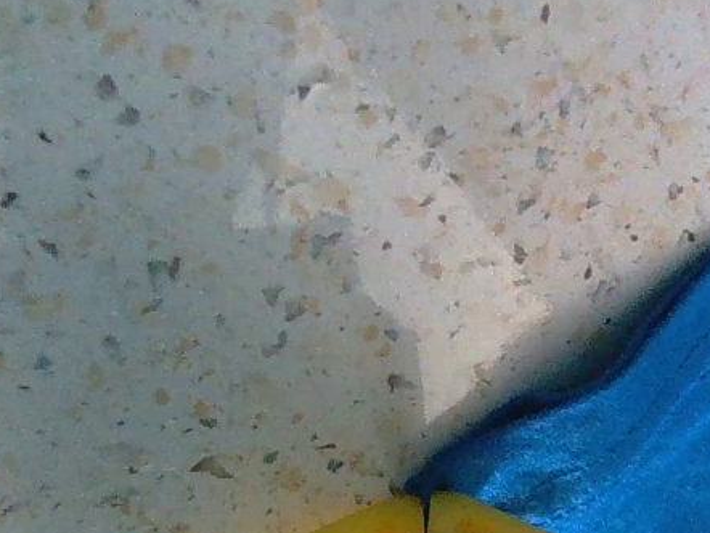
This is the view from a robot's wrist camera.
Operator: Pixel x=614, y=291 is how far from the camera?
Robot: Roughly 90 millimeters from the viewpoint.
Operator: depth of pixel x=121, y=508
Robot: About 77 millimeters from the camera.
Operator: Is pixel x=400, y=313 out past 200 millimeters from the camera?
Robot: no
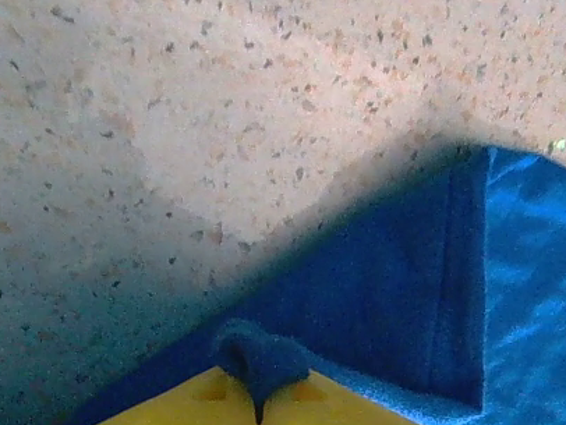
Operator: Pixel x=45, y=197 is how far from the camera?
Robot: Roughly 127 millimeters from the viewpoint.
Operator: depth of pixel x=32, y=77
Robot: About 119 millimeters from the camera.
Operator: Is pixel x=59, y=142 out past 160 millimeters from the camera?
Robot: no
